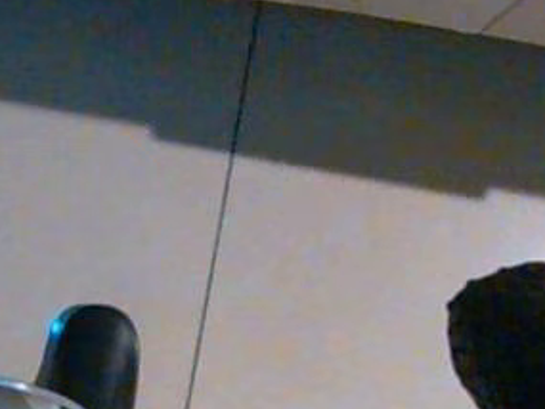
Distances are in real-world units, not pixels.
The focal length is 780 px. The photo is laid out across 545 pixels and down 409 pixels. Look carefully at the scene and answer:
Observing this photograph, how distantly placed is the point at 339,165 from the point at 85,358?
25.2 centimetres

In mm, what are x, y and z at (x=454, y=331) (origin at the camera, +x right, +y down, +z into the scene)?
(24, 17, 105)

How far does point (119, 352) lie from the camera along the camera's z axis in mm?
570

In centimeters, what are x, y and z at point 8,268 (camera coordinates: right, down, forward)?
(-21.6, 5.2, 60.5)

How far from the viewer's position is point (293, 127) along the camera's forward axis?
24.88 inches

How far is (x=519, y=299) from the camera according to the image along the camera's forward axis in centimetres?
9.4

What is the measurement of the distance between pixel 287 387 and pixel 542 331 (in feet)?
1.777

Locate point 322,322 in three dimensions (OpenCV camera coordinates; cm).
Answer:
(3.8, 9.4, 62.3)

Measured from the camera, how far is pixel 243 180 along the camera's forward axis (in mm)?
627

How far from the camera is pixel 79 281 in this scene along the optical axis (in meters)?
0.610

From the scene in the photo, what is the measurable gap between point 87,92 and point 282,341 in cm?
25.6

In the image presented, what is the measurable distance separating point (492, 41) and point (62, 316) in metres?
0.407

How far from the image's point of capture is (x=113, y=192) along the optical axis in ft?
2.027

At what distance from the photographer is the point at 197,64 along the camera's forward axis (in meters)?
0.628

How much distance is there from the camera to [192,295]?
615 mm

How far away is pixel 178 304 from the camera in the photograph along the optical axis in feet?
2.011

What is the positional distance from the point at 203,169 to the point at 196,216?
39mm

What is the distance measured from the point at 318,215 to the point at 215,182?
0.286ft
